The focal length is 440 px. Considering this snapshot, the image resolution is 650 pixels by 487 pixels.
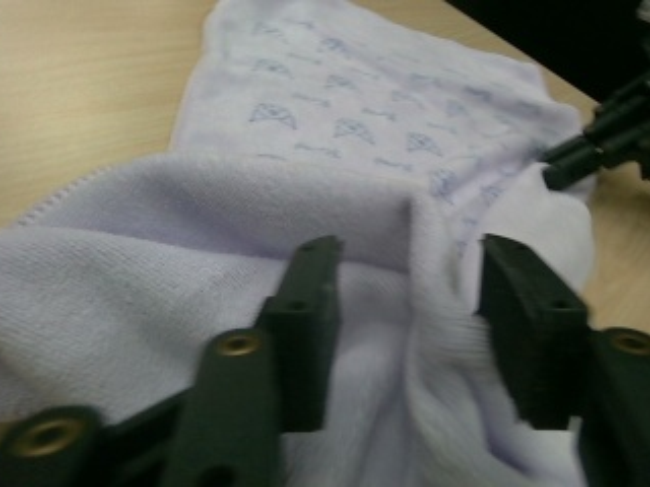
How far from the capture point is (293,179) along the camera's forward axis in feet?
0.56

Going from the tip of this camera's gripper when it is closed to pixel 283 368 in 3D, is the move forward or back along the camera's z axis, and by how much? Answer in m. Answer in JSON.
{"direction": "back", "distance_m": 0.035}

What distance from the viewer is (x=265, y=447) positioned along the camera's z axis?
50 mm

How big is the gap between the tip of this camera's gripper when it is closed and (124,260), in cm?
8.2

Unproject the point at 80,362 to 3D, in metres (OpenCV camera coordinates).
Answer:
(-0.061, 0.030, 0.116)

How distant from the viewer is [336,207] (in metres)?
0.17

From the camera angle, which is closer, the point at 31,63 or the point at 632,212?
the point at 31,63

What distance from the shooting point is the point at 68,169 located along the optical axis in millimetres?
214

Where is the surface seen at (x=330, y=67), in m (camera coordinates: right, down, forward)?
(0.005, -0.141, 0.354)

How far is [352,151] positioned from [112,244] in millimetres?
178

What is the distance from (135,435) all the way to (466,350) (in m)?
0.07

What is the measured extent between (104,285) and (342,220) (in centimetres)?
8.2

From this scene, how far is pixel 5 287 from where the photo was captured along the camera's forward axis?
0.367 ft

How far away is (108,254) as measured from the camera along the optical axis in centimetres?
13.2

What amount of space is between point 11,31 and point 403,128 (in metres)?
0.24

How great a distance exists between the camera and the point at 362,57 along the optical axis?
1.253 feet

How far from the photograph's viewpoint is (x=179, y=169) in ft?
0.55

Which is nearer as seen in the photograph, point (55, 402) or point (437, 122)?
point (55, 402)

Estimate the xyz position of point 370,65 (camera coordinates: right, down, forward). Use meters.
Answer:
(0.040, -0.153, 0.378)

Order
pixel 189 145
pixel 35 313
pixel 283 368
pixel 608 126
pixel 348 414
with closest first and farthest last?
pixel 283 368 → pixel 35 313 → pixel 348 414 → pixel 189 145 → pixel 608 126

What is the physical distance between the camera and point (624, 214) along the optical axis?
34.4cm

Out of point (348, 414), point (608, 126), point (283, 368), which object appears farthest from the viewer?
point (608, 126)

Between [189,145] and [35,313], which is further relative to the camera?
[189,145]

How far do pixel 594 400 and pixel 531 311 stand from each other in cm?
1.7

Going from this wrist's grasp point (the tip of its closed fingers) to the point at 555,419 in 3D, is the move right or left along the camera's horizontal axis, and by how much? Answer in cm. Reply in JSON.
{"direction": "right", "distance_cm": 2.1}

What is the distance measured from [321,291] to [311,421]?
2.3 cm

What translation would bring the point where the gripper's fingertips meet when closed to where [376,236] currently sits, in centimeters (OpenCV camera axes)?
(0.0, -1.0, 5.9)
